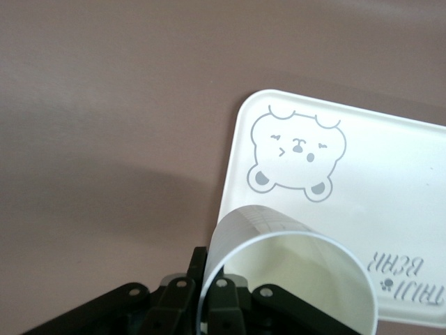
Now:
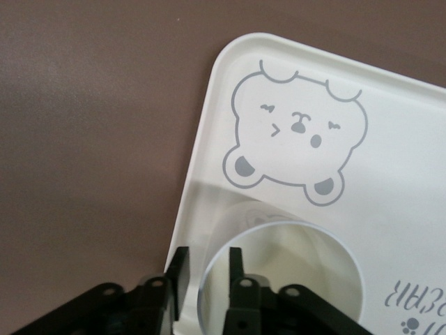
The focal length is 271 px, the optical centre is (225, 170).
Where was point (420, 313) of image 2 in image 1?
[393, 274]
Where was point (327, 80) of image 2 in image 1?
[315, 115]
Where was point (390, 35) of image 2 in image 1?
[358, 80]
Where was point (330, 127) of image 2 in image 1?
[320, 147]
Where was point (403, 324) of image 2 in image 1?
[381, 283]
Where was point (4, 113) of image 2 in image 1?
[99, 152]
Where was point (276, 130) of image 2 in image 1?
[282, 151]
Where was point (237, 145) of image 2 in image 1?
[256, 164]
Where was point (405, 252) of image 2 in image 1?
[379, 232]
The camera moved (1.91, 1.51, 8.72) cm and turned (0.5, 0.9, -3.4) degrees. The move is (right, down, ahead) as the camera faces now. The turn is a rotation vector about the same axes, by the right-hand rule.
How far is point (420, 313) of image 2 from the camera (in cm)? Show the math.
Same point in image 1: (393, 274)
Lens distortion: small
With the camera's turn undone = (393, 274) rotated by (-0.5, -0.9, 3.4) degrees = (381, 285)
Shift in x = 381 − 420 = -39 px
Pixels from centre = 381 − 225 = 156 px
Depth = (focal length × move right − pixels from centre × move ahead) ÷ shift = (271 × 1.91 − 156 × 8.72) ÷ (-39) = (517.61 − 1360.32) ÷ (-39) = -842.71 ÷ (-39) = 21.6 cm
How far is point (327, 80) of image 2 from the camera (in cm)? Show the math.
Same point in image 1: (315, 115)
Lens distortion: small
With the camera's turn undone = (315, 115) rotated by (-0.5, -0.9, 3.4) degrees = (313, 123)
Shift in y = 123 − 80 = 43 px
Pixels from centre = 123 − 170 = -47 px
Depth = (focal length × move down − pixels from centre × move ahead) ÷ shift = (271 × 1.51 − (-47) × 8.72) ÷ 43 = (409.21 − (-409.84)) ÷ 43 = 819.05 ÷ 43 = 19.0 cm
